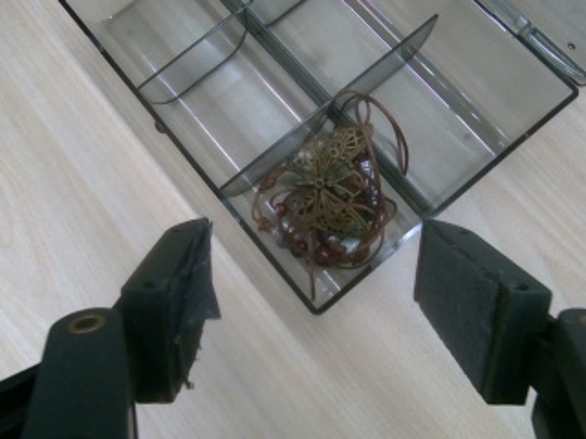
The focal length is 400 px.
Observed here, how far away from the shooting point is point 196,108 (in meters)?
0.194

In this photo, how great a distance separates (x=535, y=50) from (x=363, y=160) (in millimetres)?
109

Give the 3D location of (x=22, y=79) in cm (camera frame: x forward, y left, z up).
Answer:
(20.0, 14.1, 7.3)

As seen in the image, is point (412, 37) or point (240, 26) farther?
point (240, 26)

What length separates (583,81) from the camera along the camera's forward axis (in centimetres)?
19.2

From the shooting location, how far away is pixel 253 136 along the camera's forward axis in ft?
0.625

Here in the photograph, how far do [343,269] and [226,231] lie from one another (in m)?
0.056

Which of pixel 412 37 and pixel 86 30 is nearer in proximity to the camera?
pixel 412 37

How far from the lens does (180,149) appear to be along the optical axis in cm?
18.9

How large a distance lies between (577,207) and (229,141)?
16.2 centimetres

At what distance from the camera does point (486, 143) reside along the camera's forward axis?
0.188 m

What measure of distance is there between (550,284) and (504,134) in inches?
2.77

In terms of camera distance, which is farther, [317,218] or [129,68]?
[129,68]

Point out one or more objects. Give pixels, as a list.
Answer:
- tangled necklace [326, 194]

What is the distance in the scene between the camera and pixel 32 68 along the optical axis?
0.201 m

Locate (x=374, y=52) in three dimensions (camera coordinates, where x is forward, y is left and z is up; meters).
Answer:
(0.196, -0.040, 0.082)

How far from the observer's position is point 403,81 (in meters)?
0.193

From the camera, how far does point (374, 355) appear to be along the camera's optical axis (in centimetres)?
17.3
